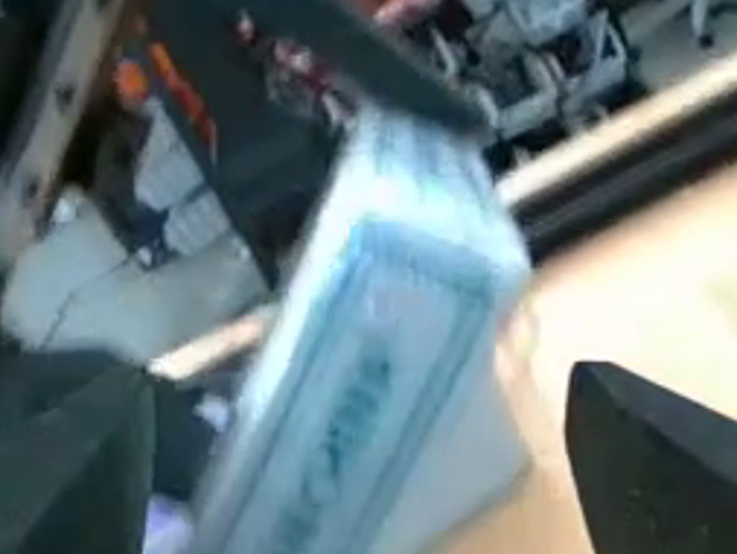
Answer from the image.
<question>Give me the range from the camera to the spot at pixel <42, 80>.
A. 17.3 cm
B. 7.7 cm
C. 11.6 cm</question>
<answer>A.</answer>
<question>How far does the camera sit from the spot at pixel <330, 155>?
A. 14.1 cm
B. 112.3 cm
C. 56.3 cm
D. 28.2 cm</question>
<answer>C.</answer>
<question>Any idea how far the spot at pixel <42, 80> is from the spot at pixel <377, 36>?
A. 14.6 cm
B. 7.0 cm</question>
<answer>B.</answer>
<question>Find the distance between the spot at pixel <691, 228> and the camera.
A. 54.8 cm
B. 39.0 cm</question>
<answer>A.</answer>
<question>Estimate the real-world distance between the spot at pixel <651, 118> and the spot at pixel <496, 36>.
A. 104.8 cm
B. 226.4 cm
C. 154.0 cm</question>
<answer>C.</answer>
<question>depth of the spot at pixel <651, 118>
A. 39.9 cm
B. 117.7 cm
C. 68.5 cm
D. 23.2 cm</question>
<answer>C.</answer>
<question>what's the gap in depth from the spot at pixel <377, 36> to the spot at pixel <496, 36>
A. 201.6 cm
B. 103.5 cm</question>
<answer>A.</answer>
